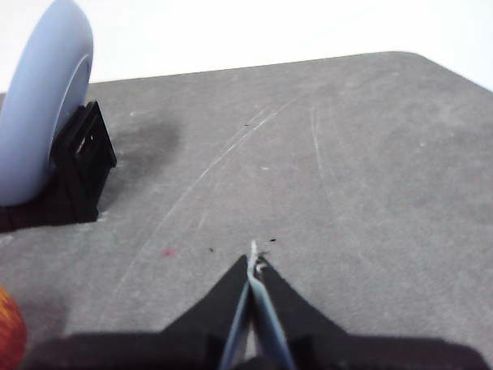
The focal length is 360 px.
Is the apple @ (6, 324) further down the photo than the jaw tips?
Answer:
Yes.
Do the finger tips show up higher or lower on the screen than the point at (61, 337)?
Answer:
The finger tips are higher in the picture.
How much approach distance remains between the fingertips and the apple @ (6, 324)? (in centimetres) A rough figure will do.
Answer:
6 cm.
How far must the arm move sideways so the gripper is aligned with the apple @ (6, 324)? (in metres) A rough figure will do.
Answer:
0.14 m left, roughly.
